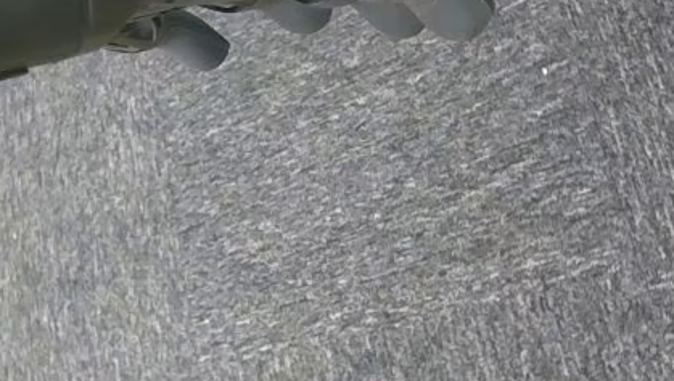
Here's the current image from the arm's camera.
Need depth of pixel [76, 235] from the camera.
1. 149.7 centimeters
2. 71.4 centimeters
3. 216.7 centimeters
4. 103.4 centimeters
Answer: 4
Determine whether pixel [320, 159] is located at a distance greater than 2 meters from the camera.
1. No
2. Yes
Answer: 1
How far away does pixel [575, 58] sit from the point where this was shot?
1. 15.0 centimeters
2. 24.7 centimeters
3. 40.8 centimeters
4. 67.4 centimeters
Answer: 4
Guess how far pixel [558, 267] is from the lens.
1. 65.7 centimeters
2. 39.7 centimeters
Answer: 1
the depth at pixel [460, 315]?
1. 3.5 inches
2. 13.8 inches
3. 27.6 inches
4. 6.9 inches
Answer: 3
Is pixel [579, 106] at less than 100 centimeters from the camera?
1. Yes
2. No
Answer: 1
